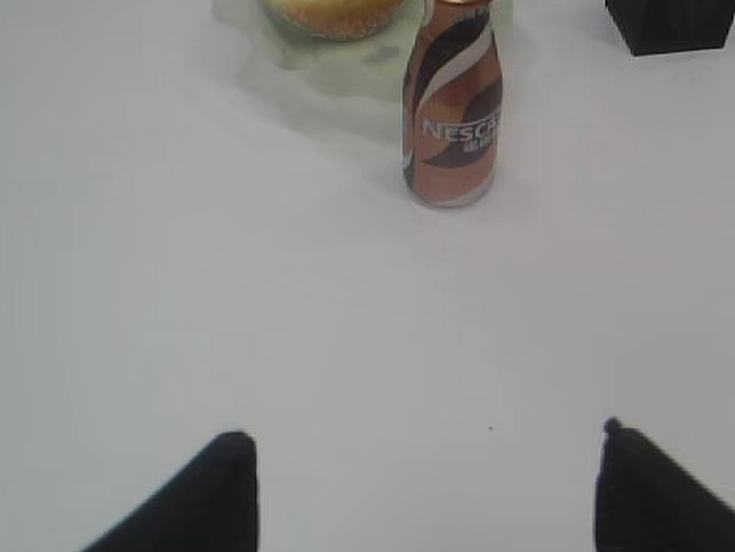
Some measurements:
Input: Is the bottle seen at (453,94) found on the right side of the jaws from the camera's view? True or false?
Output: True.
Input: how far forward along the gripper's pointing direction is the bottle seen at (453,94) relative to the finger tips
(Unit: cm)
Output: Approximately 32.5 cm.
